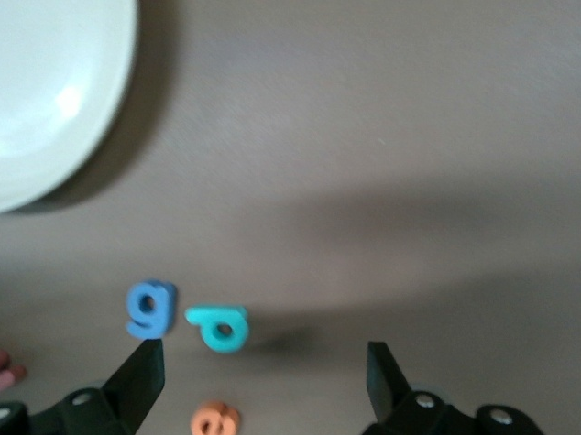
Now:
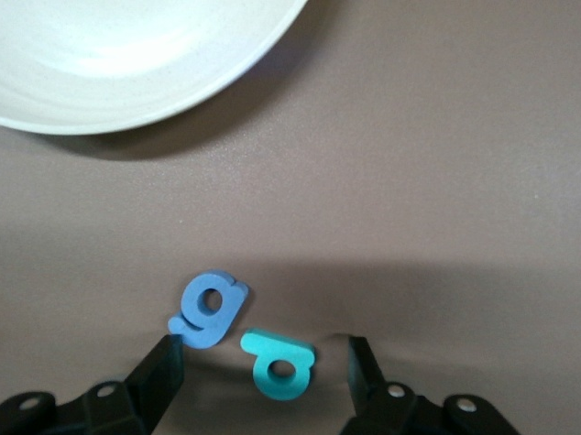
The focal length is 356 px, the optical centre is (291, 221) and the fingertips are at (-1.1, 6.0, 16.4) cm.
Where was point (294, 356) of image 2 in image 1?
[227, 317]
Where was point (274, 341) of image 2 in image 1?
[208, 309]
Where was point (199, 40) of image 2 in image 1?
[80, 100]
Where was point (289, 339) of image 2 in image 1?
[218, 306]
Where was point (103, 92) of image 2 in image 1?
[30, 164]
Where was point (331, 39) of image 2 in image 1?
[179, 57]
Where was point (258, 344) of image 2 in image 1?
[198, 315]
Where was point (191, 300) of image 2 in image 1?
[134, 308]
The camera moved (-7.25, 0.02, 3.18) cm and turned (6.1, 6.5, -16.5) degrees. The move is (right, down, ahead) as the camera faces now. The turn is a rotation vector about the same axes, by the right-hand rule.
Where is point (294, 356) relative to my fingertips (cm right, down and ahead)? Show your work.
Match in image 1: (227, 317)
Lens distortion: small
Without the rotation = (227, 317) rotated by (-6.1, -6.5, 16.5) degrees = (150, 332)
Shift in x = 150 - 294 = -144 px
Pixels from centre = 150 - 291 = -141 px
Depth = (focal length · move right - pixels from centre · move ahead) / shift = (356 · (-7.25) - (-141) · 3.18) / (-144) = (-2581 - (-448.38)) / (-144) = -2132.62 / (-144) = 14.8 cm
Right of the camera = (x - centre x) · depth / focal length = (294 - 291) · 14.8 / 356 = 0.1 cm
Down from the camera = (y - centre y) · depth / focal length = (356 - 221) · 14.8 / 356 = 5.6 cm
From the fingertips = (right, down, depth) - fingertips = (0.1, 5.6, 14.8) - (-1.1, 6.0, 16.4) = (1.2, -0.4, -1.6) cm
Would closing now pinch that exact spot? yes
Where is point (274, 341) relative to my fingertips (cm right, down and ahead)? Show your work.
Match in image 1: (208, 309)
Lens distortion: small
Without the rotation = (208, 309) rotated by (-6.1, -6.5, 16.5) degrees = (132, 319)
Shift in x = 132 - 274 = -142 px
Pixels from centre = 132 - 291 = -159 px
Depth = (focal length · move right - pixels from centre · move ahead) / shift = (356 · (-7.25) - (-159) · 3.18) / (-142) = (-2581 - (-505.62)) / (-142) = -2075.38 / (-142) = 14.6 cm
Right of the camera = (x - centre x) · depth / focal length = (274 - 291) · 14.6 / 356 = -0.7 cm
Down from the camera = (y - centre y) · depth / focal length = (341 - 221) · 14.6 / 356 = 4.9 cm
From the fingertips = (right, down, depth) - fingertips = (-0.7, 4.9, 14.6) - (-1.1, 6.0, 16.4) = (0.4, -1.1, -1.8) cm
Would closing now pinch that exact spot? maybe
